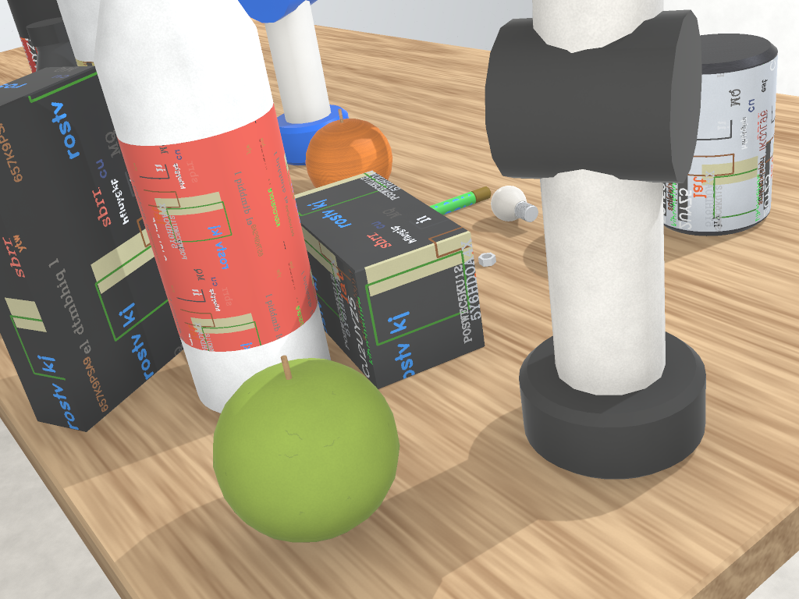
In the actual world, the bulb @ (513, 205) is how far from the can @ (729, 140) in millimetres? 147
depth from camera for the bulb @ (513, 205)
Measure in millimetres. 620
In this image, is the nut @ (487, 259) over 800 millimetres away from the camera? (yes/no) No.
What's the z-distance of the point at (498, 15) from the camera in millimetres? 3948
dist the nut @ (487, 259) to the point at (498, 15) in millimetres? 3598
